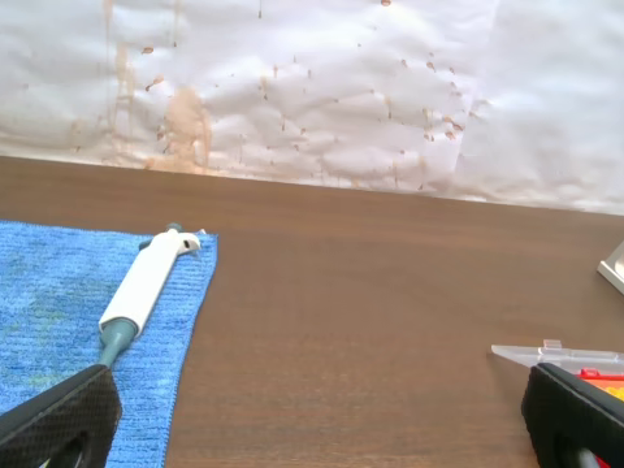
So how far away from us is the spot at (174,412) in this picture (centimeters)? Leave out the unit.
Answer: 27.4
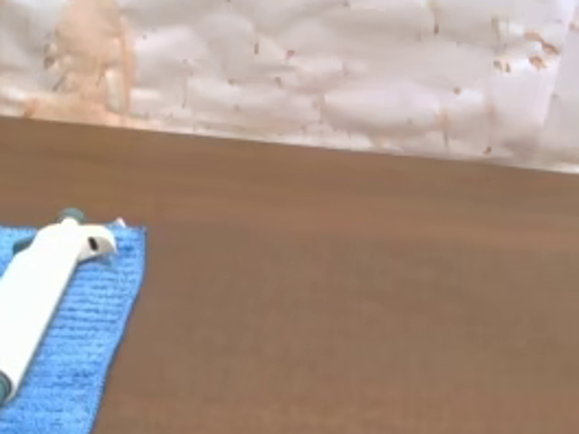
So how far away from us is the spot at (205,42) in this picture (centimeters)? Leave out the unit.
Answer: 59.3
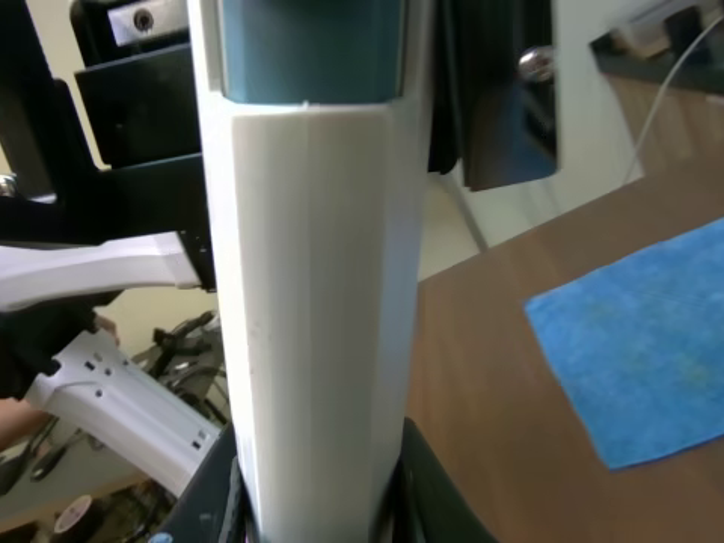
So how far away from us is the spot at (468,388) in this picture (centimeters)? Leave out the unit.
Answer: 64.1
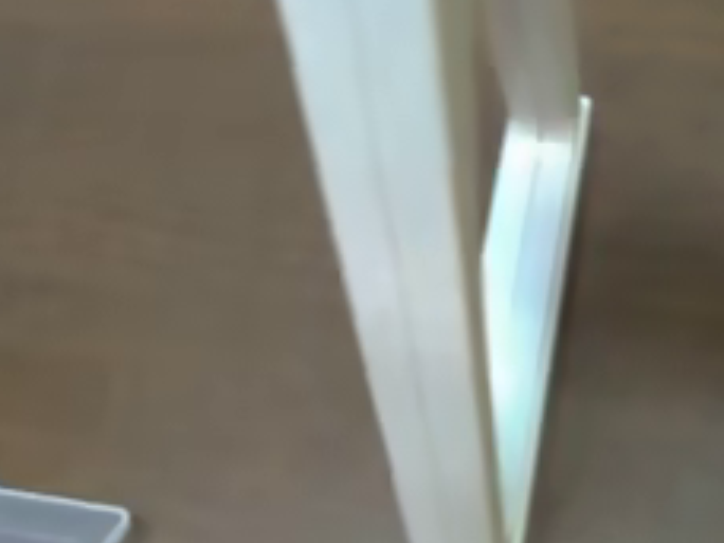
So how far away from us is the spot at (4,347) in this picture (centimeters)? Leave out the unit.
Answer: 35.3
